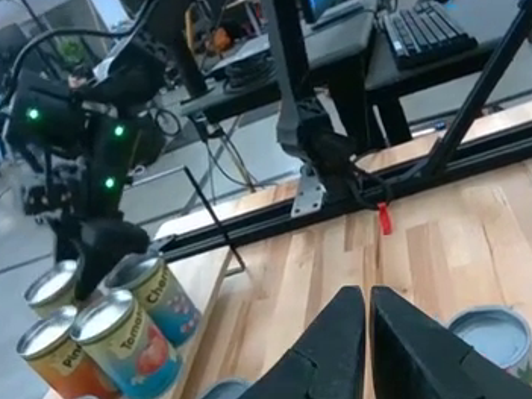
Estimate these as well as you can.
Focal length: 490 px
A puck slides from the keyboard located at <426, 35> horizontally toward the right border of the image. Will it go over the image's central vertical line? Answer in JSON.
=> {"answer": "no"}
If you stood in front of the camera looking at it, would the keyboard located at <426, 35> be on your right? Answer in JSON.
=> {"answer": "no"}
